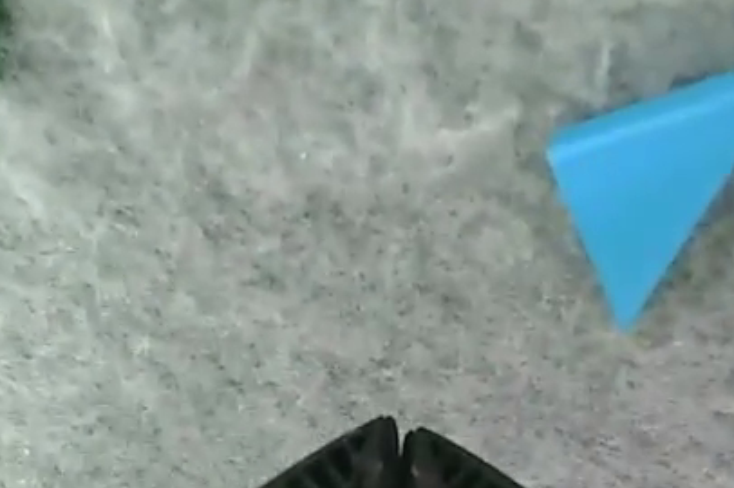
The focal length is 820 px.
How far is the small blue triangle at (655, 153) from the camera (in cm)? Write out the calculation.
True span ~ 2.1 cm
Endpoints: (600, 116), (717, 195)
Span in the image = sqrt((717 - 600)**2 + (195 - 116)**2) = 141 px
Depth = focal length * true span / span in the image = 820 * 2.1 / 141 = 12.2 cm
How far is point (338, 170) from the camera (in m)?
0.143
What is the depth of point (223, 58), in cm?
13.5
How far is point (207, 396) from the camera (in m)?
0.184
